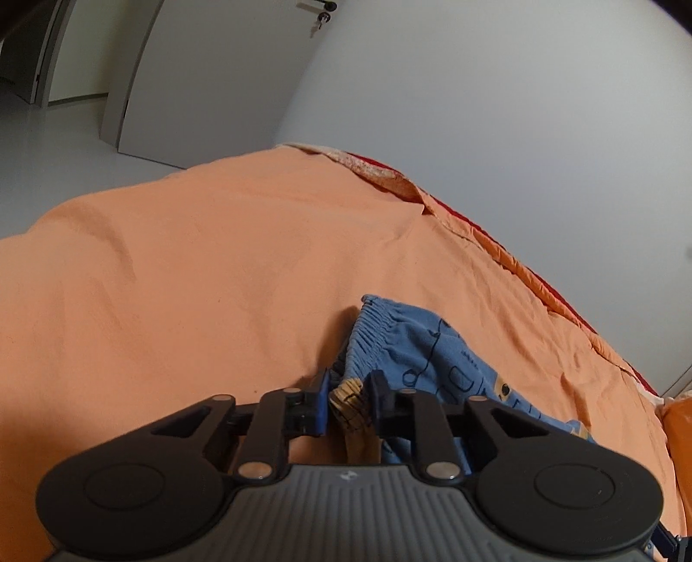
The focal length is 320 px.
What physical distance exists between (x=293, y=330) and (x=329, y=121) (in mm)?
1430

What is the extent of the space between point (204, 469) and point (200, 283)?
0.435 feet

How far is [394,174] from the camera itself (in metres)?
0.477

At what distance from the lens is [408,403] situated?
96 mm

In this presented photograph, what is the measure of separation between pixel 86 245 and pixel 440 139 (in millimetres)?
1415

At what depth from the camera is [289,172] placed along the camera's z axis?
355mm

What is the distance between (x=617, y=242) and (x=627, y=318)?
0.505m

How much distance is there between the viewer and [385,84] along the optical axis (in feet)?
3.908

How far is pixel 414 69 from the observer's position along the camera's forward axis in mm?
1124

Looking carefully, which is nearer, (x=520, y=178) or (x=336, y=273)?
(x=336, y=273)

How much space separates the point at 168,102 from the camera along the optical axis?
110.3 centimetres

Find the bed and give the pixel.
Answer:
(173, 260)

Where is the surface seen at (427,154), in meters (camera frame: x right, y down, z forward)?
(0.336, -0.643, 1.308)

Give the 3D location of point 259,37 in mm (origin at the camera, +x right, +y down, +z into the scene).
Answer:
(-400, -1132, 1011)

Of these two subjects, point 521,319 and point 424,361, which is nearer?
point 424,361

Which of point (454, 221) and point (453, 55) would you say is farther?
point (453, 55)

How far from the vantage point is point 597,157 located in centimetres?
106.0

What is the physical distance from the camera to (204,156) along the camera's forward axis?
1.323m
